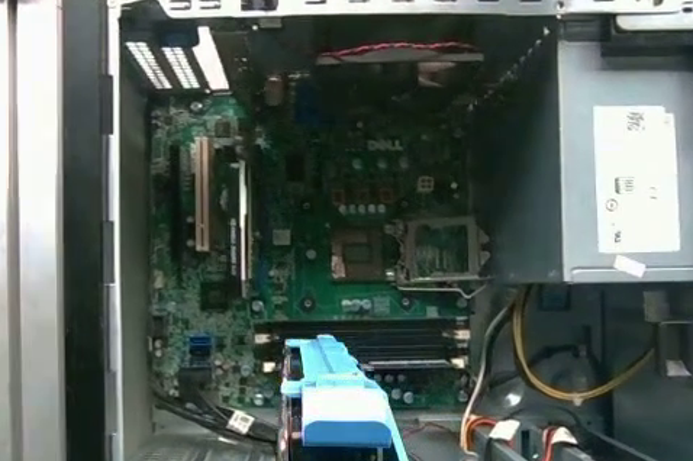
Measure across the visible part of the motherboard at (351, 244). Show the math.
Physical size ≈ 24.7 cm
Edge pixels: (152, 243), (478, 246)
Apparent size = sqrt((478 - 152)^2 + (246 - 243)^2) = 326 px
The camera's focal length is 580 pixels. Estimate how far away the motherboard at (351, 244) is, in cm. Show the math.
Distance from the camera = focal length * physical size / apparent size = 580 * 24.7 / 326 = 43.9 cm
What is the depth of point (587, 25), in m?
0.304
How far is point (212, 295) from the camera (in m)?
0.446
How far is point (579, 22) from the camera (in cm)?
30.5
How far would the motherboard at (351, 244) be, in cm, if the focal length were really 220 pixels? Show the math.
Distance from the camera = focal length * physical size / apparent size = 220 * 24.7 / 326 = 16.7 cm
